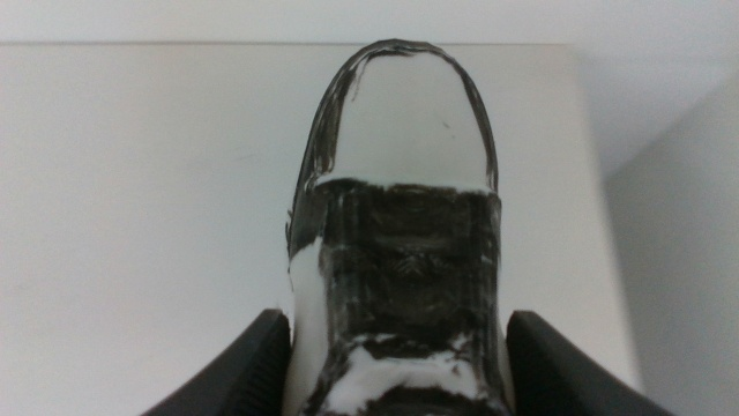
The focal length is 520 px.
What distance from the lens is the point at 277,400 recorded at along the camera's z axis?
0.10 meters

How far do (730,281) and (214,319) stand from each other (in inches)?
15.82

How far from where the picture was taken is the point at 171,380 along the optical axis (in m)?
0.30

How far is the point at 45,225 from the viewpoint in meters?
0.32

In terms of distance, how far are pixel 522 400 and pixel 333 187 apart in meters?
0.06

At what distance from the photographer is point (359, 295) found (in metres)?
0.09

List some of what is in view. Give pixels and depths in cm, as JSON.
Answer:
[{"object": "shoe", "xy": [398, 220], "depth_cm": 9.4}]

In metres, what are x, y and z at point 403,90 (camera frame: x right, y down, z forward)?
(0.009, -0.026, 0.113)

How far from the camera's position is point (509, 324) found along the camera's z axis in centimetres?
11.1

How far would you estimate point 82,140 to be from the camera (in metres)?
0.34

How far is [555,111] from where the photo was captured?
35.9 centimetres

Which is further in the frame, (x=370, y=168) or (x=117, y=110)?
(x=117, y=110)

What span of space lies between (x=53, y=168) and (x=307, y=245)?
30.1cm

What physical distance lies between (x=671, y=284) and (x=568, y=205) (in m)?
0.23

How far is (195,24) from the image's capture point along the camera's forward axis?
1.132ft

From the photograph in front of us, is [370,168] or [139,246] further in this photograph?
[139,246]

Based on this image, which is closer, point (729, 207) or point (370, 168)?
point (370, 168)

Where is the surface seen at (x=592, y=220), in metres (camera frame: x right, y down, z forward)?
(0.147, 0.006, 0.334)
